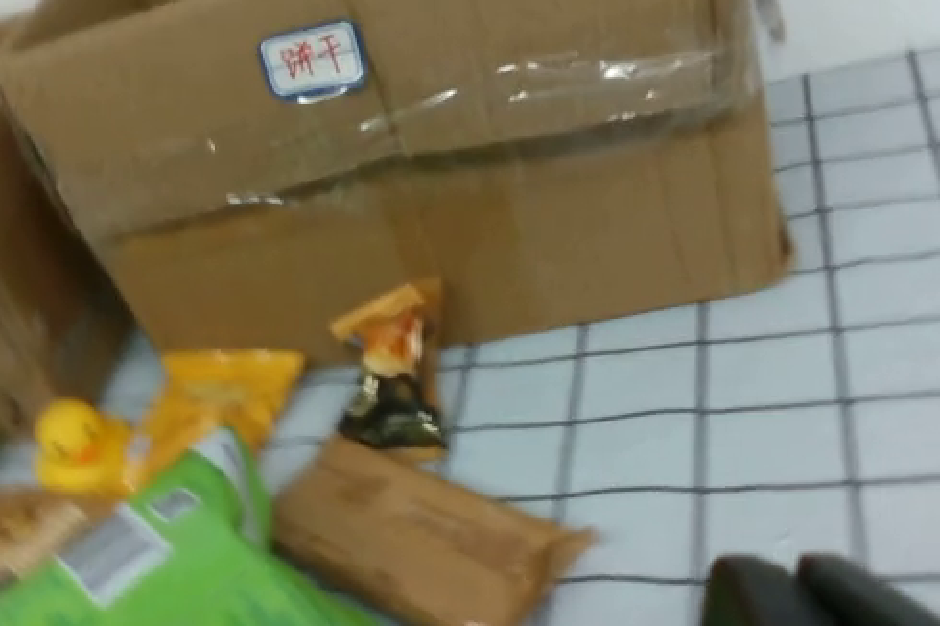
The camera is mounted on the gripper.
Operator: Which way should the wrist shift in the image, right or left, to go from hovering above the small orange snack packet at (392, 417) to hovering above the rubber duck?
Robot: left
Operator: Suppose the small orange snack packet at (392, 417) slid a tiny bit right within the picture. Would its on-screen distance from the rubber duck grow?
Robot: yes
